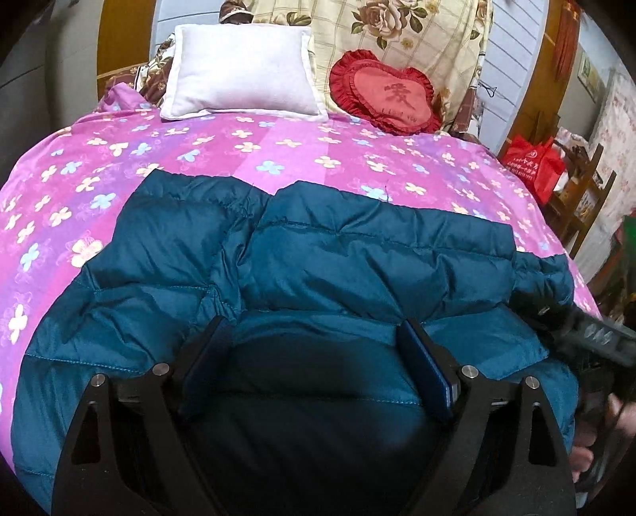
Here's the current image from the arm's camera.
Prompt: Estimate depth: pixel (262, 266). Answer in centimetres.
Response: 12.7

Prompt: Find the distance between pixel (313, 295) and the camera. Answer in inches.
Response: 4.9

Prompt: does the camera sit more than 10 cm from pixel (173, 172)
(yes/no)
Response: yes

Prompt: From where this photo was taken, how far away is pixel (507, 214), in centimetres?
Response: 42.2

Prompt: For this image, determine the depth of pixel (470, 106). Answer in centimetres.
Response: 67.2

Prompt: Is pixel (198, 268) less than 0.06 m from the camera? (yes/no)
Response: no

